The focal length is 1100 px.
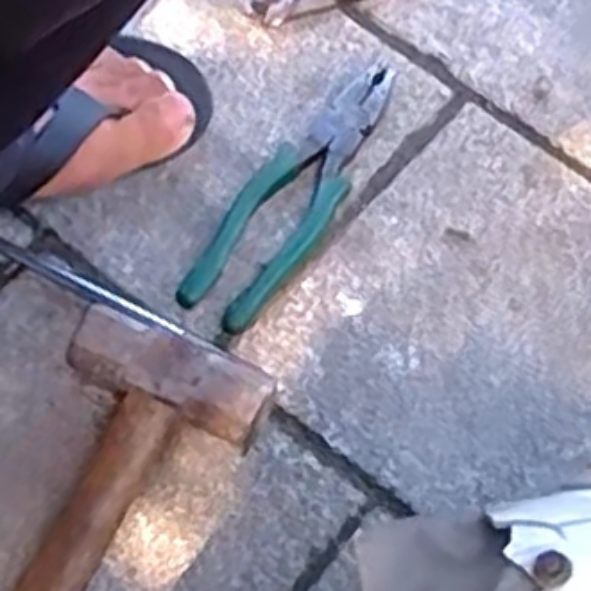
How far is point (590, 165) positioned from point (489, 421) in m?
0.185

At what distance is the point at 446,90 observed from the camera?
714 millimetres

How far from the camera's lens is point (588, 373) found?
2.052 ft

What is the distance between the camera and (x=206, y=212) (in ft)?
2.204

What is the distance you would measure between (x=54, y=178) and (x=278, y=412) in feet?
0.612

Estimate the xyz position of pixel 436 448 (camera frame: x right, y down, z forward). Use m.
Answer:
(0.079, 0.086, 0.606)

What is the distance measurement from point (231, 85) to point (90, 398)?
22.3cm

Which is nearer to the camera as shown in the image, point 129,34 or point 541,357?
point 541,357

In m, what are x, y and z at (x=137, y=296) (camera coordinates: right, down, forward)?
(-0.091, 0.001, 0.643)

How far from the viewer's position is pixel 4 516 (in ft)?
1.932

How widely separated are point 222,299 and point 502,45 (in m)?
0.253

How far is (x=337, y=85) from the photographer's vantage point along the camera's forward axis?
2.328ft

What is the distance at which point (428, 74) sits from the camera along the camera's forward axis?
719 millimetres

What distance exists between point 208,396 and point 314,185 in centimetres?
16.8

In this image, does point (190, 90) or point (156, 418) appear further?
point (190, 90)

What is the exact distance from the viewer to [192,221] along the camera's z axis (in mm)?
669

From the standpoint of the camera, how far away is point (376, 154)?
69.3cm

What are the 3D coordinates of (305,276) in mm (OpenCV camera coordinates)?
(6, -10, 655)

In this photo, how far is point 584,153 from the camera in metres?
0.693

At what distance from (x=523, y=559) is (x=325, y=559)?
226mm
